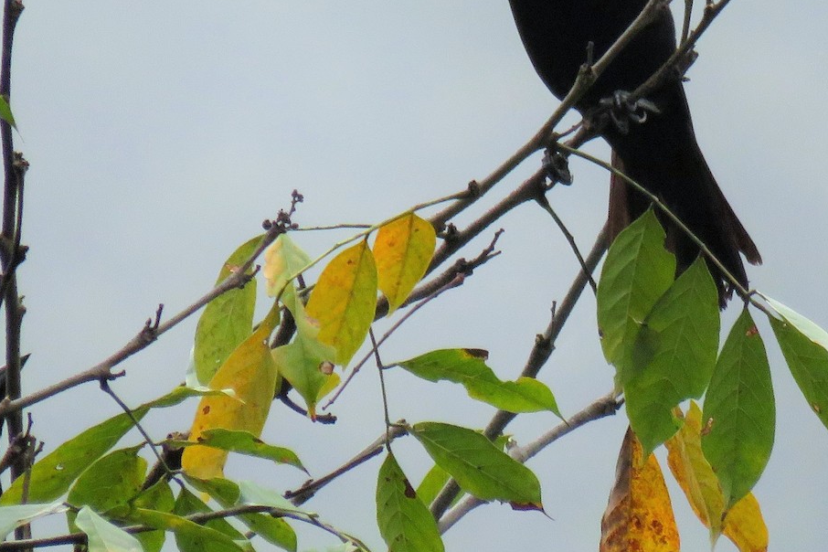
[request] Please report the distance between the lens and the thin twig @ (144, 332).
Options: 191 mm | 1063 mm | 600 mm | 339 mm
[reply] 1063 mm
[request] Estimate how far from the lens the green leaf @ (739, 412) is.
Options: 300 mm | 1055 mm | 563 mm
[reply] 1055 mm
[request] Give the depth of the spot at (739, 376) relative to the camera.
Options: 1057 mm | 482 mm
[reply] 1057 mm
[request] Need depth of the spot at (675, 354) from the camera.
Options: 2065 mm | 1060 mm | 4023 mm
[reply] 1060 mm
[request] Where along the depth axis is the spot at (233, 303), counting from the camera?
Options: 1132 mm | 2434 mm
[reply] 1132 mm
